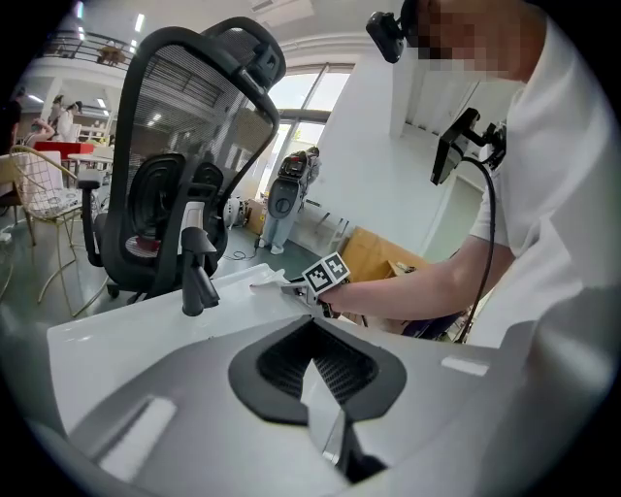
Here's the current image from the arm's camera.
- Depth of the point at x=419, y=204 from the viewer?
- 1.93 meters
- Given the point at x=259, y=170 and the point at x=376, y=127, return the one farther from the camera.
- the point at x=259, y=170
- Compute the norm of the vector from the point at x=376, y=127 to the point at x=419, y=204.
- 1.50 meters
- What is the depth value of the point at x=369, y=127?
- 2.04 meters
